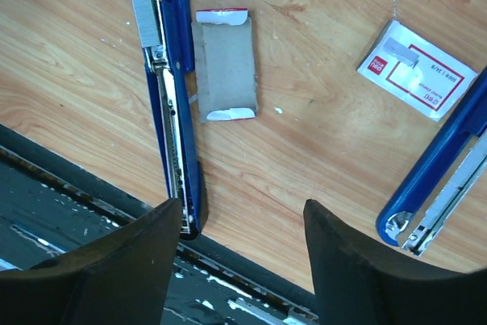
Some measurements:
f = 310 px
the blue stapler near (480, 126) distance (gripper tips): 16.8 cm
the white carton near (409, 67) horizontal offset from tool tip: right: 10.9 cm
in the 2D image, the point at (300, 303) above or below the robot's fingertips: below
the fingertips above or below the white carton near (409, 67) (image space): below
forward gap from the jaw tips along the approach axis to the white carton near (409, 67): 10.5 cm
